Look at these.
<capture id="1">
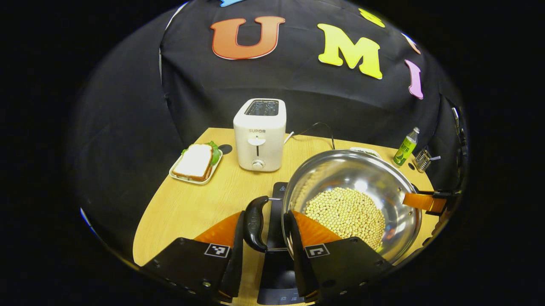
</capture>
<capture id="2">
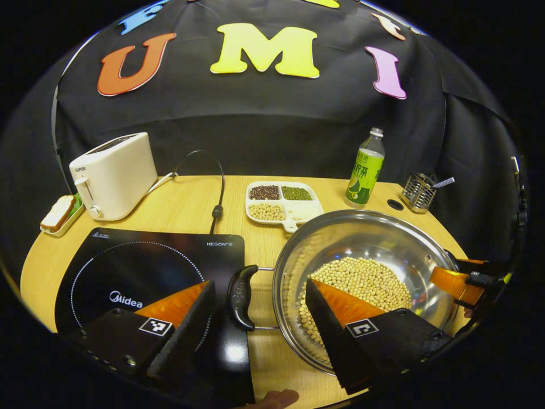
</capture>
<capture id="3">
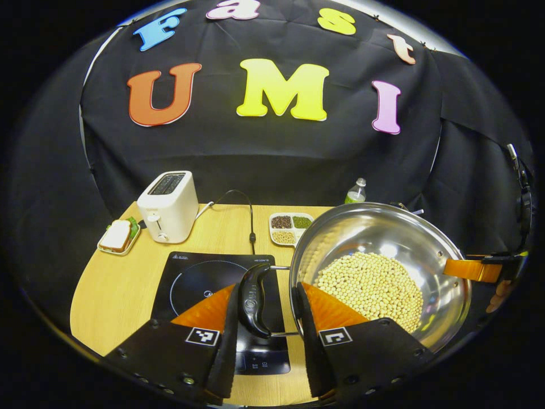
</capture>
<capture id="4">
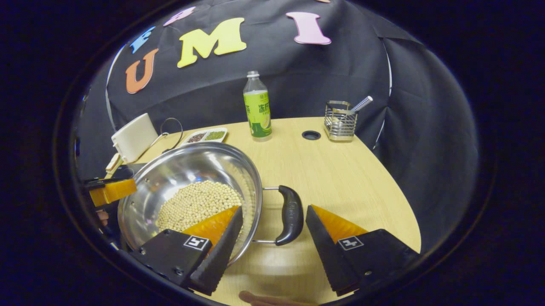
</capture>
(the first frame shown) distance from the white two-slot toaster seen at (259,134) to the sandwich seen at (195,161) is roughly 7.4 inches
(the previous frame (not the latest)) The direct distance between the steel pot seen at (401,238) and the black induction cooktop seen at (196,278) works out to 15.0 inches.
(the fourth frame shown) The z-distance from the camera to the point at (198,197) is 8.3 inches.
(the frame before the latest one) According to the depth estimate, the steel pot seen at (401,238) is 8.4 inches from the camera.
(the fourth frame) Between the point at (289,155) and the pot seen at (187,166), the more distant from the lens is the point at (289,155).
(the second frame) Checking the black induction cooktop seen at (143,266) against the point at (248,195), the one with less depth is the black induction cooktop seen at (143,266).
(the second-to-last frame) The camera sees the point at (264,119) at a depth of 23.0 inches.
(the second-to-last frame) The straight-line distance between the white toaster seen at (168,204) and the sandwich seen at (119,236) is 8.9 inches.
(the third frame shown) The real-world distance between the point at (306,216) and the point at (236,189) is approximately 11.8 inches.
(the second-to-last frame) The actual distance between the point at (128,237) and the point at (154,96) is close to 22.1 inches.
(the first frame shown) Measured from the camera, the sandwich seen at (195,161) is 12.4 inches away.
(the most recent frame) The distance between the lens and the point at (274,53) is 16.6 inches.
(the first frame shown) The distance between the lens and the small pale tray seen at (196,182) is 11.4 inches.
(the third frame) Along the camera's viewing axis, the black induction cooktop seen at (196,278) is 12.7 inches out.
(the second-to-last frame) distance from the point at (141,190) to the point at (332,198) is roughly 33.5 inches
